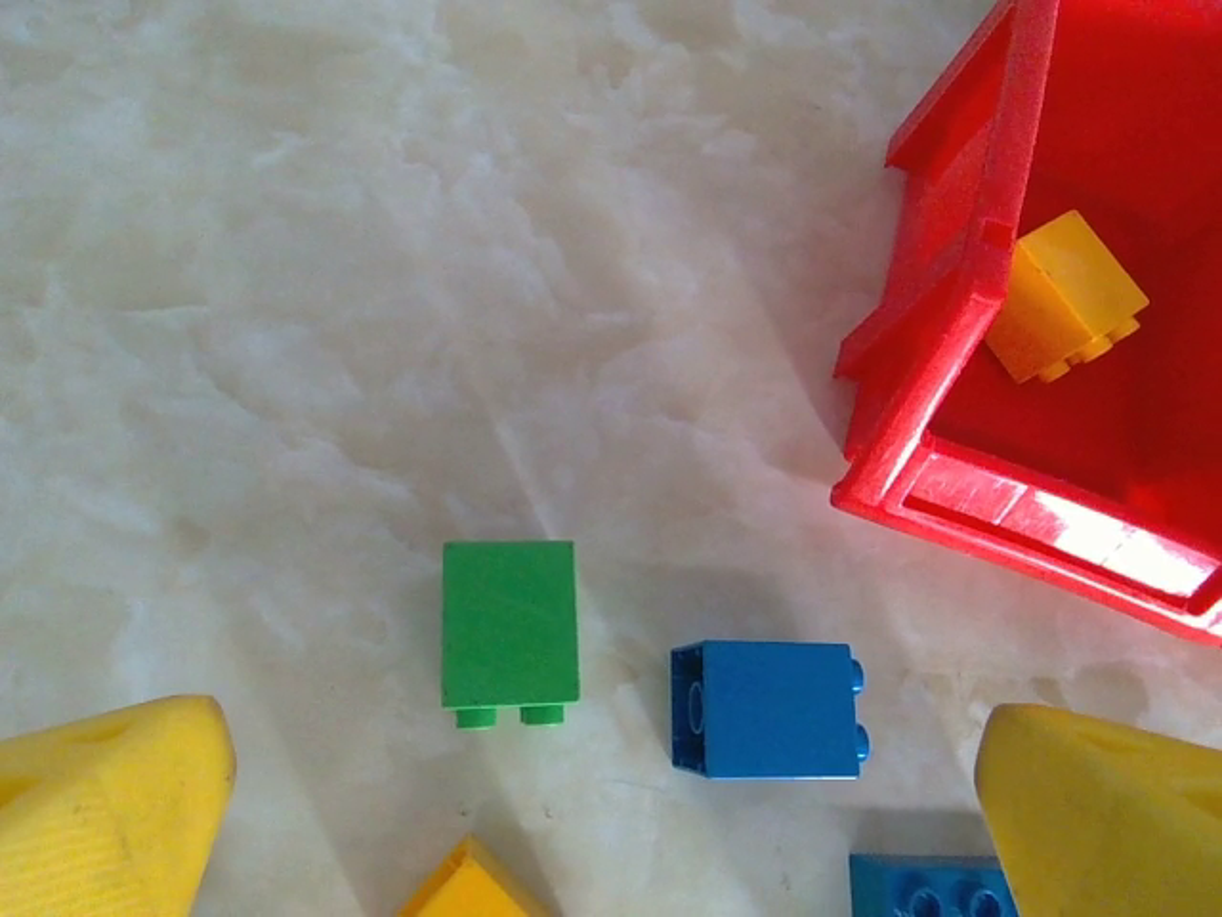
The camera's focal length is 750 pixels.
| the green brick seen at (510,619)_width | 0.03 m |
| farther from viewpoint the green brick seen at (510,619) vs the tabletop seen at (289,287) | The tabletop |
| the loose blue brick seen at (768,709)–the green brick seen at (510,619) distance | 0.07 m |
